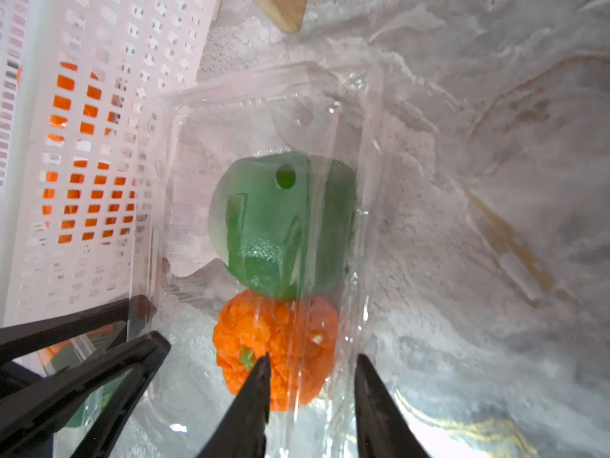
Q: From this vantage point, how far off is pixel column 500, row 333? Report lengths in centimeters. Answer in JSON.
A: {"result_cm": 11.0}
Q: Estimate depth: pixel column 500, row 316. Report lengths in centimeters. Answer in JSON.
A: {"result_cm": 11.0}
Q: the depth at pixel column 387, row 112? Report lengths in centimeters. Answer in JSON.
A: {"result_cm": 13.7}
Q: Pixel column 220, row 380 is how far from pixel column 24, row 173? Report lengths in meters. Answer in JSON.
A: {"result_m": 0.175}
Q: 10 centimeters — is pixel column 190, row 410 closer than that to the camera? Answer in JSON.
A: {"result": false}
